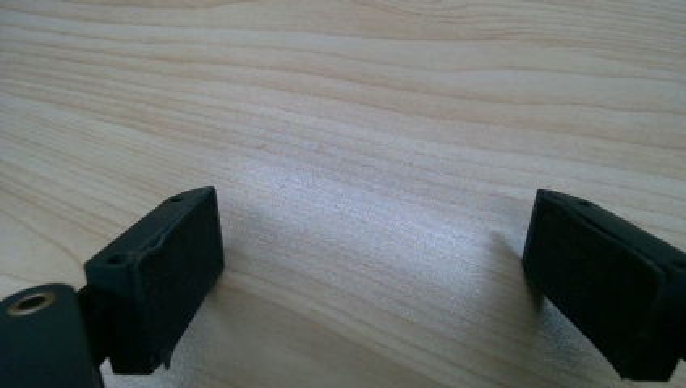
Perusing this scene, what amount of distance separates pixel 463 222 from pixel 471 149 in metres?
0.027

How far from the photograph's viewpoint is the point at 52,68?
13.3 cm

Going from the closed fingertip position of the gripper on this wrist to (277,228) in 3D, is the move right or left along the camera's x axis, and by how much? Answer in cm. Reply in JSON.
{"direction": "left", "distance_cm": 2.8}

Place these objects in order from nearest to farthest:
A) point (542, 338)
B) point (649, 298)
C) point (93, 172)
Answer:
point (649, 298) → point (542, 338) → point (93, 172)

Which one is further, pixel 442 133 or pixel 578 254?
pixel 442 133

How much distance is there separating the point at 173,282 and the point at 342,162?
0.065 m

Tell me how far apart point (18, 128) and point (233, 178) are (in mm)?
80

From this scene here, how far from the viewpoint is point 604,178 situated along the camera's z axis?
0.373 feet

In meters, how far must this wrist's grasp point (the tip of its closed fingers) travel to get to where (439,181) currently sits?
0.025

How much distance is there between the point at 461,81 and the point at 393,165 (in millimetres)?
46

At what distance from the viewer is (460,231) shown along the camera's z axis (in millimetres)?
106

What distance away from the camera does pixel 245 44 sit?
139mm

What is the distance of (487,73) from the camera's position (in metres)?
0.133

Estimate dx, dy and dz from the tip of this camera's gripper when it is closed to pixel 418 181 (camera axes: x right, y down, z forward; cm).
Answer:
(1.5, -1.0, 0.1)

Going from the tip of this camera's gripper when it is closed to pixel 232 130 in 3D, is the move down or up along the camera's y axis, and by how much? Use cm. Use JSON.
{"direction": "up", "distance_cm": 2.8}

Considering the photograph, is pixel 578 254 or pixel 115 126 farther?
pixel 115 126

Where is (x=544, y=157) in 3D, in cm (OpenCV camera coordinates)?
(6.8, -1.2, 11.7)

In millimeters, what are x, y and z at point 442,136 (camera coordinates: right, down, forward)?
(34, -20, 121)

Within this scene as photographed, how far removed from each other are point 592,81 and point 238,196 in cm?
13.6

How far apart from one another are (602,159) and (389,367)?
9.8 centimetres

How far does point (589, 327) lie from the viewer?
7.1 centimetres

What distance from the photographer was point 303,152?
0.118 m

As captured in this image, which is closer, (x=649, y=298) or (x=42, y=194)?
(x=649, y=298)

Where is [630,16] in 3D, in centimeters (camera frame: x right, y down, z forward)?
(12.1, -7.4, 14.7)

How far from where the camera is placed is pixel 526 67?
0.441 ft

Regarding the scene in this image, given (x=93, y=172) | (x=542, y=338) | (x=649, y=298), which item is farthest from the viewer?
(x=93, y=172)

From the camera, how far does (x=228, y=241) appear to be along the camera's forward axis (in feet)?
0.343
